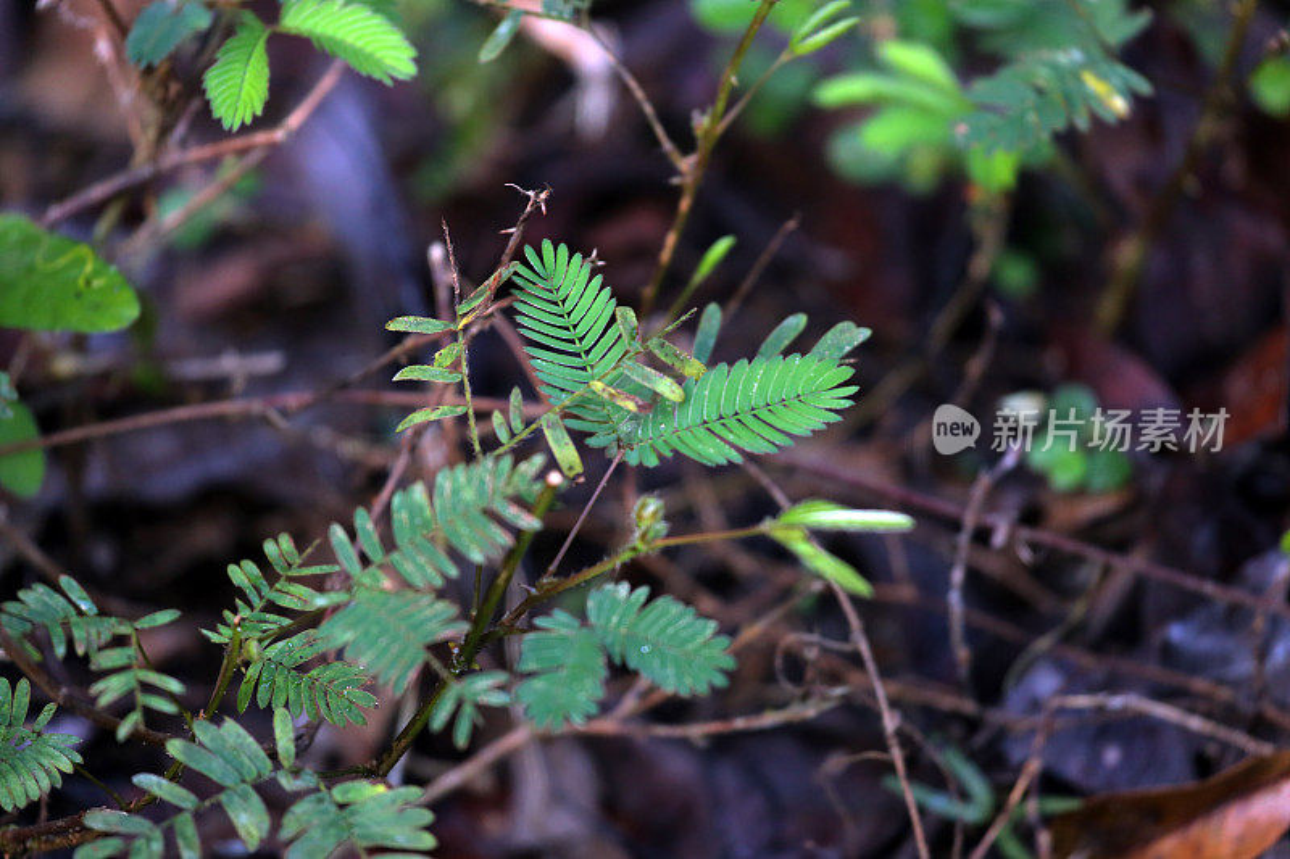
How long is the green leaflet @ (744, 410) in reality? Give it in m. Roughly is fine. 0.04 metres
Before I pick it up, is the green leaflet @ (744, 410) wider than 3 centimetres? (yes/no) no
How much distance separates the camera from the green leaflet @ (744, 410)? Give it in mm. 263 millimetres
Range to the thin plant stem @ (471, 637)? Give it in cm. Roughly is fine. 25 centimetres
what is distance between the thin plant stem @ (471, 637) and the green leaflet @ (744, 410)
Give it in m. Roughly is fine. 0.06 metres
